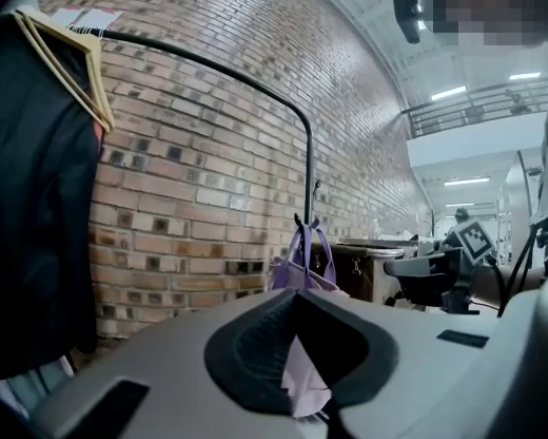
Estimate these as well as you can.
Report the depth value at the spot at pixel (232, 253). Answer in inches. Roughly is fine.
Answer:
Roughly 24 in.
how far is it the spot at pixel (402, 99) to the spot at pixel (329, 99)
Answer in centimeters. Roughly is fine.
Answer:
Roughly 421 cm.
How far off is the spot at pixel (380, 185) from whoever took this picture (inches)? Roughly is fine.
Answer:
Roughly 57 in.
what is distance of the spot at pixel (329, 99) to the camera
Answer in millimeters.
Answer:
Roughly 986 mm.
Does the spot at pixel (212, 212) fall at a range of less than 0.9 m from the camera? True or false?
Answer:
True.
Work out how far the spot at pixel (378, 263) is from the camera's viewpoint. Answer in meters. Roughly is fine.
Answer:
Roughly 0.49 m.
